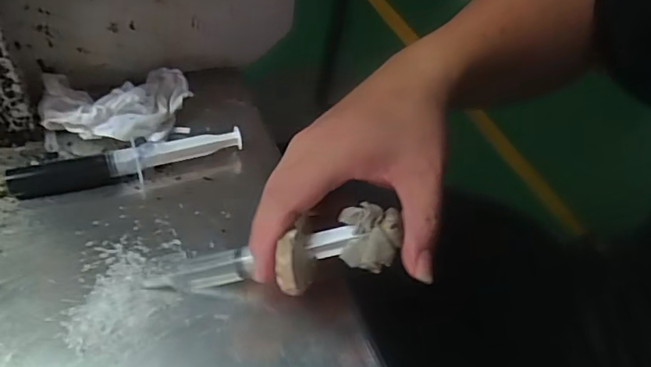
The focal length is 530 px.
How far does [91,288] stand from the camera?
301 mm

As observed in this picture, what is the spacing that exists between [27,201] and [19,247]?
1.32 inches

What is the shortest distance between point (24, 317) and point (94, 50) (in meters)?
0.186

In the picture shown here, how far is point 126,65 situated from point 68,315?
7.44 inches

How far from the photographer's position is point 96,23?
357mm

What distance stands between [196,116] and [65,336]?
0.178 m

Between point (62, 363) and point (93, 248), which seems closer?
point (62, 363)

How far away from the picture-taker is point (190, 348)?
11.42 inches

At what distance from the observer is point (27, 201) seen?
33.0 cm

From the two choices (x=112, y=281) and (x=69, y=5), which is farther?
(x=69, y=5)

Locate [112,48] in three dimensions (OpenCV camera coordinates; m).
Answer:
(-0.150, -0.096, 0.377)

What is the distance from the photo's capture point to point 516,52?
0.347 meters

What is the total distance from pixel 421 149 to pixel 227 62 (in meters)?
0.210

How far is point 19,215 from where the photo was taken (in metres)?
0.324

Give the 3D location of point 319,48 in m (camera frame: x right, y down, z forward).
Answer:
(-0.017, -0.392, 1.544)

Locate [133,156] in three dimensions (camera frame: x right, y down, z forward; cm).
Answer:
(-12.4, -1.7, 34.4)

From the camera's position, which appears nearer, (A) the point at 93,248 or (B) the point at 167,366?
(B) the point at 167,366

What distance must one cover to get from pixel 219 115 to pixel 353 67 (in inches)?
51.46

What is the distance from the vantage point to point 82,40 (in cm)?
36.2

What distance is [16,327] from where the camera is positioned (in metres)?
0.281

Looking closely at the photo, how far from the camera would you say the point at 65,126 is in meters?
0.355

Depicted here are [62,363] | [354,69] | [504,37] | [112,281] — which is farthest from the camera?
[354,69]

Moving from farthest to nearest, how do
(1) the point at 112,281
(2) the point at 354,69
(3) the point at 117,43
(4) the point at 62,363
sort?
(2) the point at 354,69
(3) the point at 117,43
(1) the point at 112,281
(4) the point at 62,363
